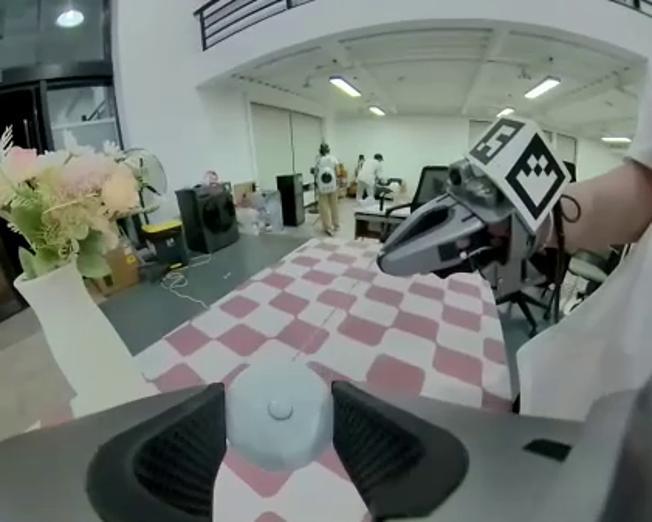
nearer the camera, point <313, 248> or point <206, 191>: Point <313, 248>
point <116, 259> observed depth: 1.8 m
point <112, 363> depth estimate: 0.2 m
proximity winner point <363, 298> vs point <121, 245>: Point <363, 298>
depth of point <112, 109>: 1.9 m
